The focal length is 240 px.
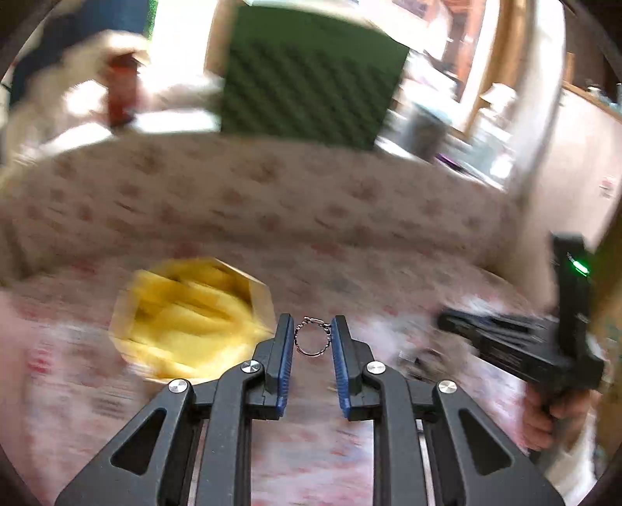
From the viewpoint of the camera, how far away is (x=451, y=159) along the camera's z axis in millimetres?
324

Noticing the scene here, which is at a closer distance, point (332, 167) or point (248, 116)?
point (248, 116)

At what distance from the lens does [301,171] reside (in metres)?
0.258

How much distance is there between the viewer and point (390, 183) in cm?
29.4

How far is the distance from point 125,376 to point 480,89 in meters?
0.752

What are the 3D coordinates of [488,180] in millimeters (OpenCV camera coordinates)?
(345, -155, 345)

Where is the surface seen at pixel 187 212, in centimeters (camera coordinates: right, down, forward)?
(-14.8, -5.8, 26.1)

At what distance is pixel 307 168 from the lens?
0.848ft

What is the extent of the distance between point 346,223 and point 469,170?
257 millimetres

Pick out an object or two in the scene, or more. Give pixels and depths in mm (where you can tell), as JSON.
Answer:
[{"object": "gold hexagonal box", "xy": [194, 319], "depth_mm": 184}, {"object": "small silver ring", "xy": [312, 341]}]

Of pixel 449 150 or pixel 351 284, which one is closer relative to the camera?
pixel 351 284

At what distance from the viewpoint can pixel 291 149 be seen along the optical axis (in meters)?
0.237

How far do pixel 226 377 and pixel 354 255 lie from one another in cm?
25.6

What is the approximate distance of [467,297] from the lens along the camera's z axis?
0.297 metres

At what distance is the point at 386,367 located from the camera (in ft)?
0.250

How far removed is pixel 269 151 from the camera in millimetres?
233

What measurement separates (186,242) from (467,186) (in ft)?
1.407

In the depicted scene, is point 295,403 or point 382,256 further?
point 382,256
